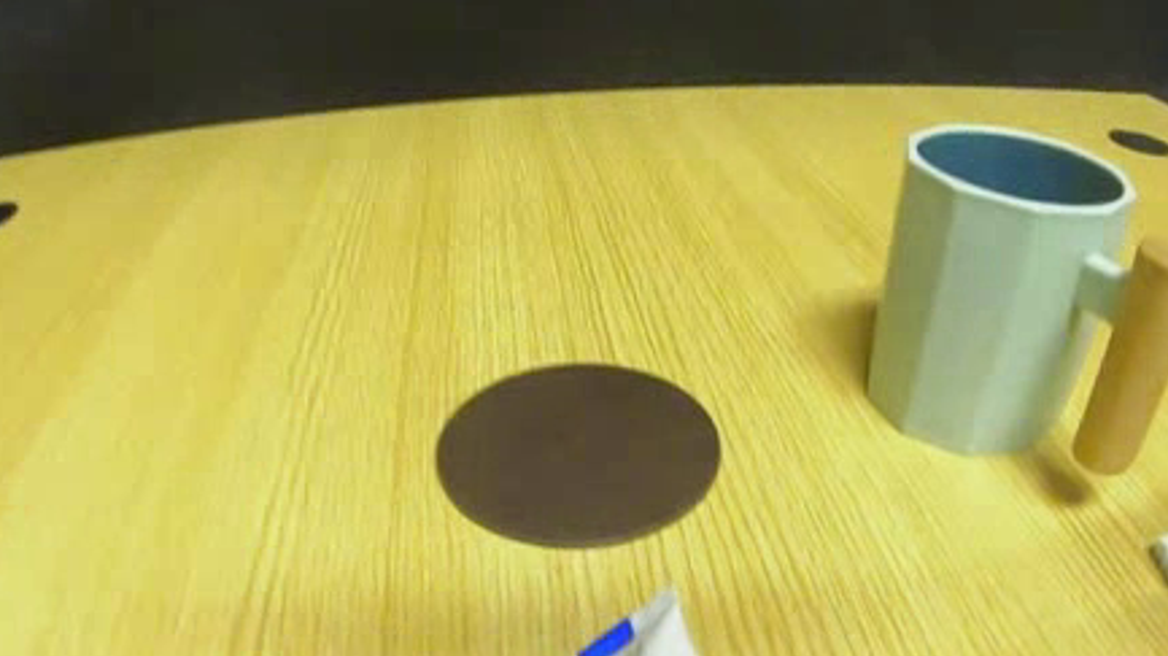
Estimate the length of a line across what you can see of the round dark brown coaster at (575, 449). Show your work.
Actual size ≈ 8.9 cm
Edges: (438, 456), (718, 456)
Apparent size = 718 − 438 = 280 px
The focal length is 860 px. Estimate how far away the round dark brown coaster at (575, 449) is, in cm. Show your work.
Depth = focal length × actual size ÷ apparent size = 860 × 8.9 ÷ 280 = 27.3 cm
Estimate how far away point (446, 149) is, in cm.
50.5
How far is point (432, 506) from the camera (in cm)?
25.1
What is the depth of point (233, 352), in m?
0.319
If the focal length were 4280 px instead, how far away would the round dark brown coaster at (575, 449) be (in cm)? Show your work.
Depth = focal length × actual size ÷ apparent size = 4280 × 8.9 ÷ 280 = 136.0 cm
